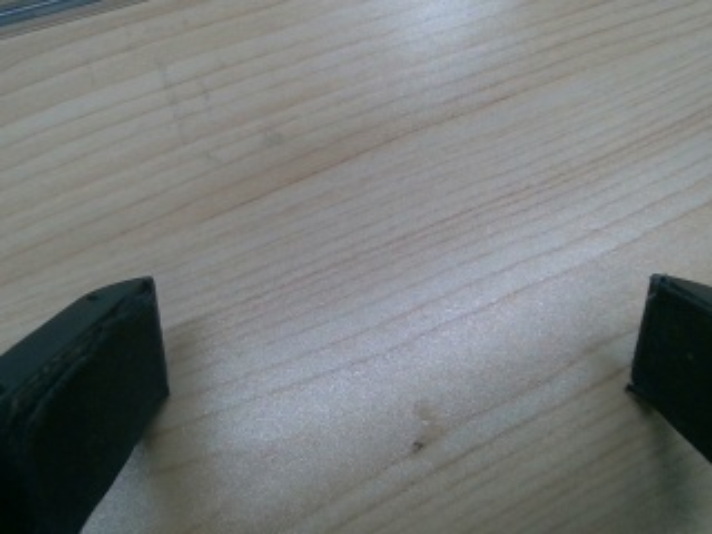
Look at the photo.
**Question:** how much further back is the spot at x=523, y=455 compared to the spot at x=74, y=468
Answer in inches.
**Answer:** 1.1

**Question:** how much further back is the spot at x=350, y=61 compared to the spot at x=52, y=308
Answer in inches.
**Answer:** 1.3

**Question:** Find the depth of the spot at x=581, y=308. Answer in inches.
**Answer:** 4.1

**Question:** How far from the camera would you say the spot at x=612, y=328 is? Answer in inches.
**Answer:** 4.0

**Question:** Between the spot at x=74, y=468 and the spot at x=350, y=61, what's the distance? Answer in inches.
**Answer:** 4.7

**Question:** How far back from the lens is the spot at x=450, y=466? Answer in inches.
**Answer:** 3.6

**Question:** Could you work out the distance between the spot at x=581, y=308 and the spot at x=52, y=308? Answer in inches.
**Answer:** 4.6

